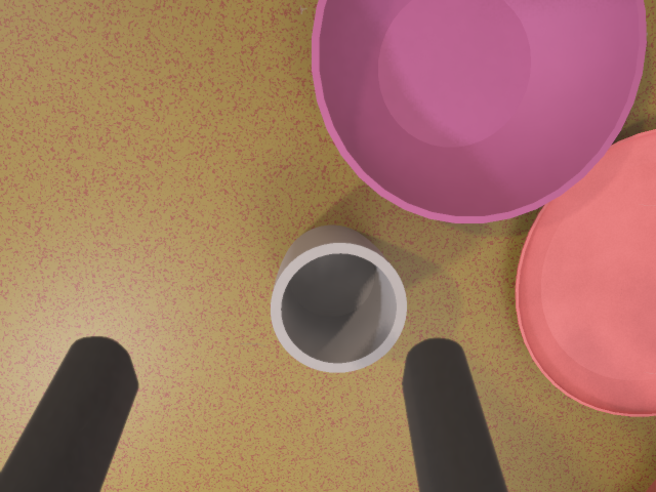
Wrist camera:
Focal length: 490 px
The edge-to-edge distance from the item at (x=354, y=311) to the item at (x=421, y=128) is 20 millimetres.
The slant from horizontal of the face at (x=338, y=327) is 87 degrees.
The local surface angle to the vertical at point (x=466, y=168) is 49 degrees.
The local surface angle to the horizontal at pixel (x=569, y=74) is 42 degrees.
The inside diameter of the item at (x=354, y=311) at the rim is 46 millimetres.
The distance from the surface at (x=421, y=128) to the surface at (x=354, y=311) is 95 millimetres.
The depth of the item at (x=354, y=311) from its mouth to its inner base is 49 millimetres.
